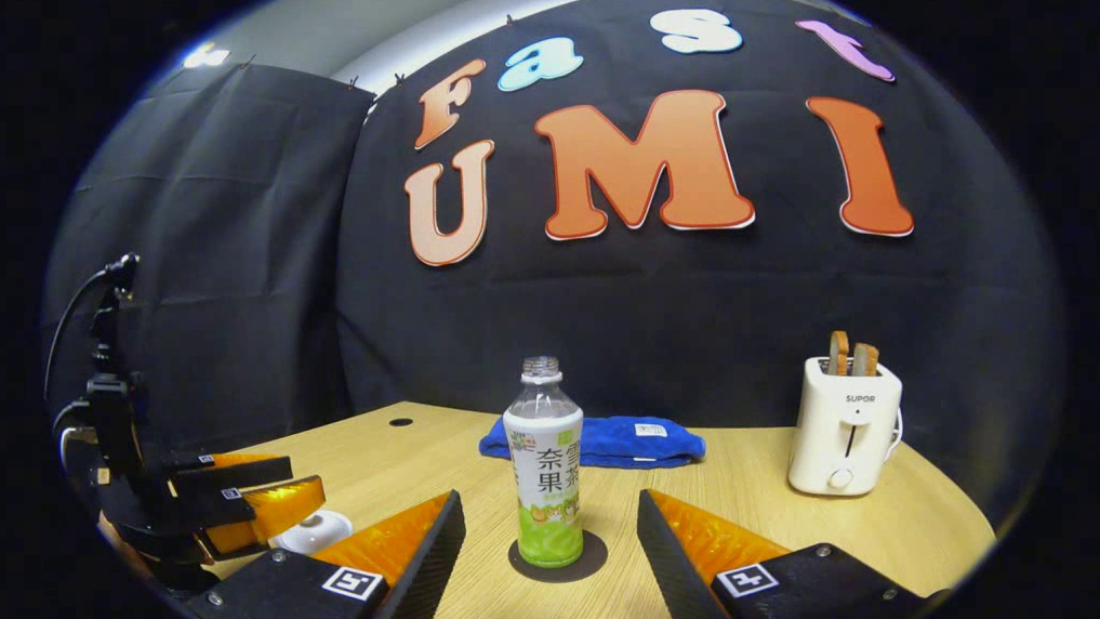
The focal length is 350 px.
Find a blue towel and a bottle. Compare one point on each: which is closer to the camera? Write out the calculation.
Blue towel: at (626, 443), depth ≈ 44.6 cm
Bottle: at (545, 412), depth ≈ 21.1 cm
Compare the depths: 21.1 < 44.6
Closer: bottle
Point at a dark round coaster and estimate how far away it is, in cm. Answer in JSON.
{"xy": [583, 567], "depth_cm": 23.2}
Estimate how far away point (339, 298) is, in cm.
90.2
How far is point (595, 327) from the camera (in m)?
0.56
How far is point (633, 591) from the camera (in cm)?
19.4
